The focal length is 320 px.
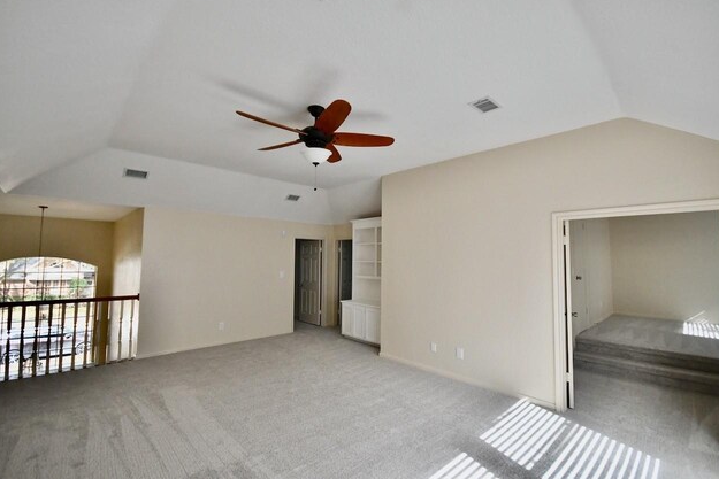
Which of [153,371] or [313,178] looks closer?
[153,371]

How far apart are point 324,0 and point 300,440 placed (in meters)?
3.19

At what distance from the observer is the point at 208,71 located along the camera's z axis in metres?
2.35

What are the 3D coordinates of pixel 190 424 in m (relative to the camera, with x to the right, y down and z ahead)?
(-1.58, 1.73, 2.97)

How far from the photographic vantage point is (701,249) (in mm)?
5921

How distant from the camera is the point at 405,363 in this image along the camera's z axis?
476 cm

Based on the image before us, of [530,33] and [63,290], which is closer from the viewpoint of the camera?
[530,33]

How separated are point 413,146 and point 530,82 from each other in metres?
1.63

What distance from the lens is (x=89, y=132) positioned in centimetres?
323

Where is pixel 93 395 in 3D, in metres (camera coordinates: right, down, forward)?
(-2.98, 1.75, 3.57)

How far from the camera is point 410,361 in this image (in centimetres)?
473

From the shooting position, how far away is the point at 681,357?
4069 mm

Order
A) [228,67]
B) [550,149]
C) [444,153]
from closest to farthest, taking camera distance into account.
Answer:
1. [228,67]
2. [550,149]
3. [444,153]

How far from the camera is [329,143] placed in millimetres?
2615

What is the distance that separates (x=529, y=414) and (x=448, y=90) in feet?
10.6

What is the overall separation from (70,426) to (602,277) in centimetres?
863

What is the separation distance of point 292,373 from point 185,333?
232 cm

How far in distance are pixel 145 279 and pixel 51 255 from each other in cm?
370

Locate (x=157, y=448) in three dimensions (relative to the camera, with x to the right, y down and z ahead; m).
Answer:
(-1.64, 1.70, 2.59)

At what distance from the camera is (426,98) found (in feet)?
8.90

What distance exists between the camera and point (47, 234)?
6.77 metres

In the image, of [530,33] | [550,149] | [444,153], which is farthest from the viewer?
[444,153]

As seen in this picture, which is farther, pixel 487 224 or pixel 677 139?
pixel 487 224
